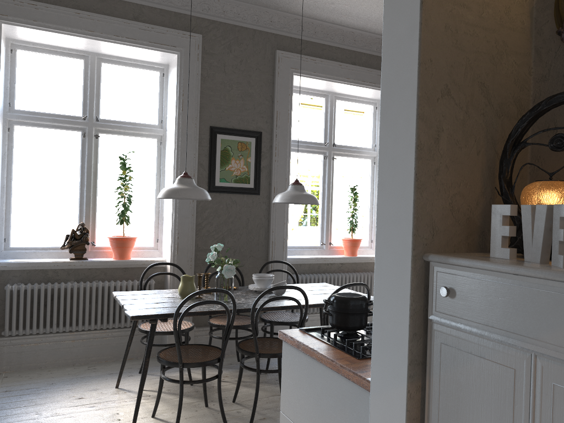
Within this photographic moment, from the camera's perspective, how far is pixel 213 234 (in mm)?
4564

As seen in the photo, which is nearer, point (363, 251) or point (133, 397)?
point (133, 397)

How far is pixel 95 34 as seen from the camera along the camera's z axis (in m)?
4.05

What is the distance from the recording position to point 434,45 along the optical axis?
1370mm

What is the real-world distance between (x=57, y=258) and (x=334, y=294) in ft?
10.3

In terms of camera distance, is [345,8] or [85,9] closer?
[85,9]

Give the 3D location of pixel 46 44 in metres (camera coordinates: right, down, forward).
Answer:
(-2.22, -1.45, 4.22)

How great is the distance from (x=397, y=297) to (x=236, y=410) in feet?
7.90

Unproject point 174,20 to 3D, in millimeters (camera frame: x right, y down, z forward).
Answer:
(-1152, -1708, 4366)

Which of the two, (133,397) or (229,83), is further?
(229,83)

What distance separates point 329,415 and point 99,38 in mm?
3623

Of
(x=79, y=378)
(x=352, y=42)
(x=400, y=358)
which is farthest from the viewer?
(x=352, y=42)

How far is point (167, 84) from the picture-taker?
470 centimetres

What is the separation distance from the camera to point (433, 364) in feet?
4.36

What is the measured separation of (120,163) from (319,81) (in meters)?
2.16

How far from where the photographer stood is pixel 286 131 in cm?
486

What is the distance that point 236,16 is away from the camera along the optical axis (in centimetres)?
461

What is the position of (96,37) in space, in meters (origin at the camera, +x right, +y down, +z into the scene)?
(-1.72, -1.45, 4.06)

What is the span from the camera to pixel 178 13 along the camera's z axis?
4382 millimetres

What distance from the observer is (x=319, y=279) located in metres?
5.23

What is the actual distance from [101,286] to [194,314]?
1.51 meters

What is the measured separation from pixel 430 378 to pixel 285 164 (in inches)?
145

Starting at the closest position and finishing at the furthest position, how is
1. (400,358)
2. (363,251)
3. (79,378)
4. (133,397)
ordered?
(400,358) < (133,397) < (79,378) < (363,251)
